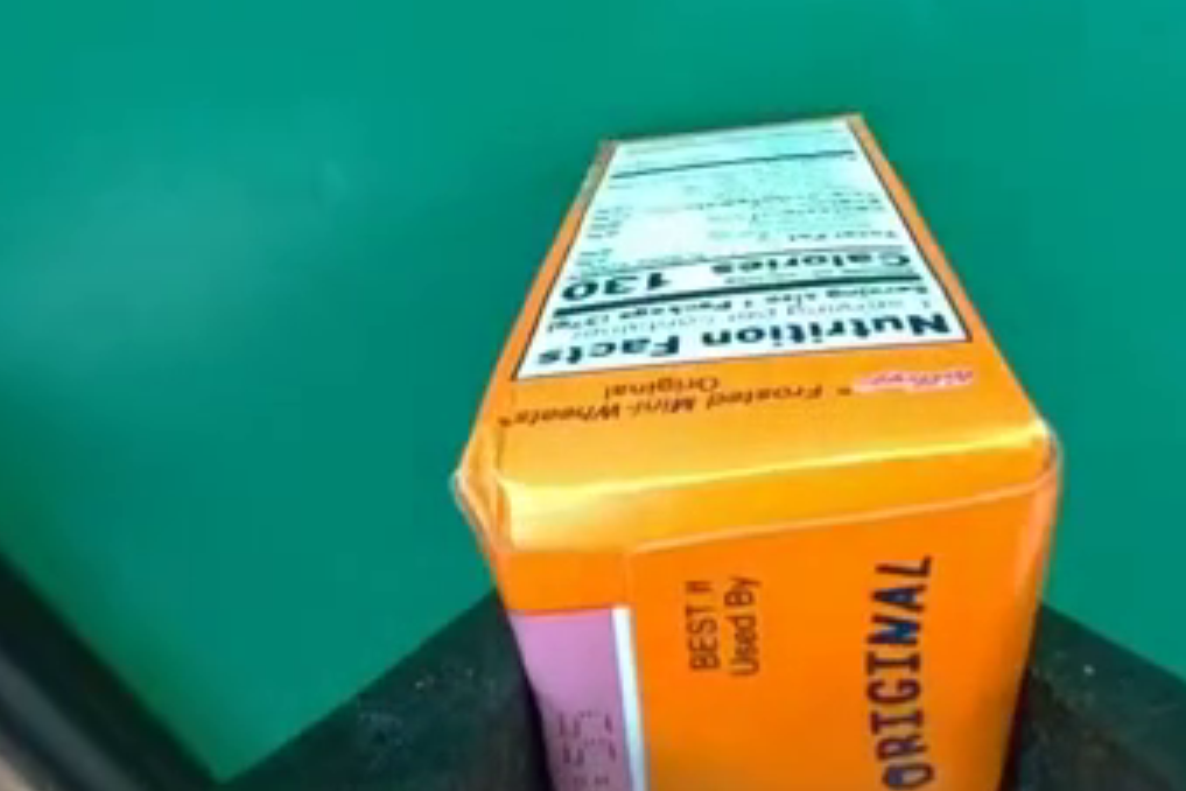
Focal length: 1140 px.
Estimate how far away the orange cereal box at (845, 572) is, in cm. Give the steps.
True size ≈ 3.6 cm
Edge pixels: (491, 572), (1040, 572)
Size in pixels = 1040 - 491 = 549 px
Distance = focal length × true size / size in pixels = 1140 × 3.6 / 549 = 7.5 cm
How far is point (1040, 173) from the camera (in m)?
0.196
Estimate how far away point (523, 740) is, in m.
0.076
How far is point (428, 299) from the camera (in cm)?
20.5
